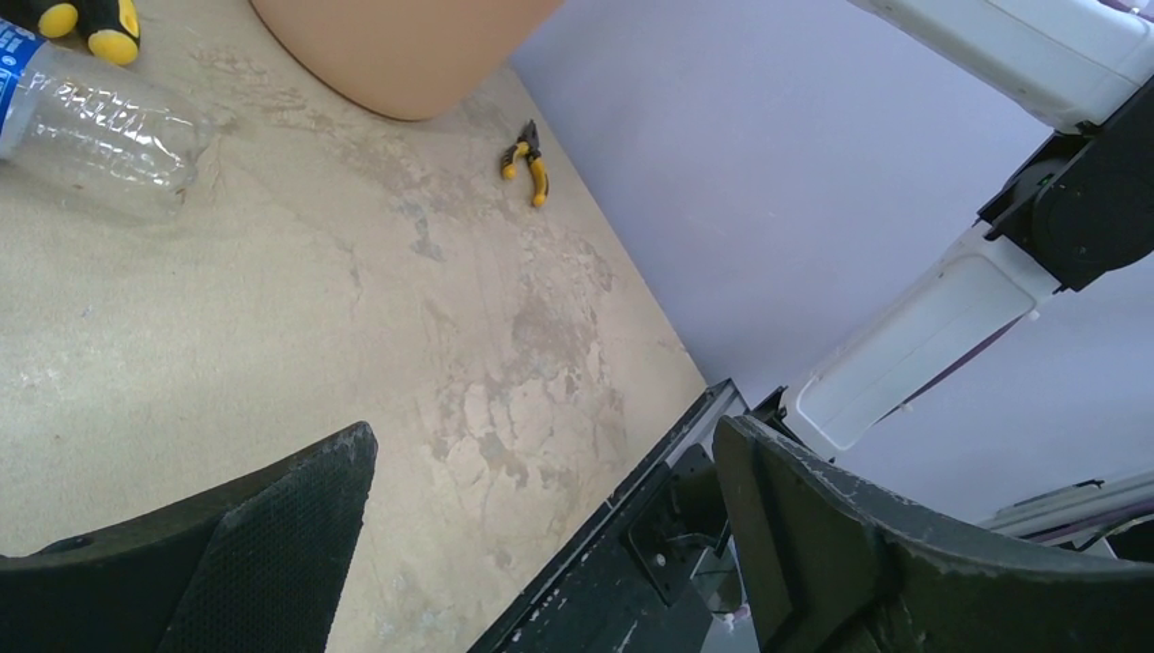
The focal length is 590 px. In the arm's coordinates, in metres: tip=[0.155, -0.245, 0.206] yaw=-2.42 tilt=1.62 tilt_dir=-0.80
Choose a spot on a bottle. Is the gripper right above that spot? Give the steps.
Bottle: pixel (102, 135)
Where the gripper would land: (224, 626)
Offset right in the picture: about -0.146 m
Offset up in the picture: about 0.155 m
Picture right, in the arm's axes = (cos(yaw), sin(yaw)) = (cos(-2.42), sin(-2.42)) = (-0.751, -0.661)
Picture up, in the arm's axes = (-sin(yaw), cos(yaw)) = (0.661, -0.751)
Move = offset right * picture right + offset up * picture up = -0.146 * (-0.751, -0.661) + 0.155 * (0.661, -0.751) = (0.212, -0.020) m
Goal = tip + move = (0.155, -0.245) + (0.212, -0.020) = (0.367, -0.265) m
Length of the move = sqrt(0.212^2 + (-0.020)^2) = 0.213 m
Lined up (within 0.02 m)? 0.213 >= 0.02, so no
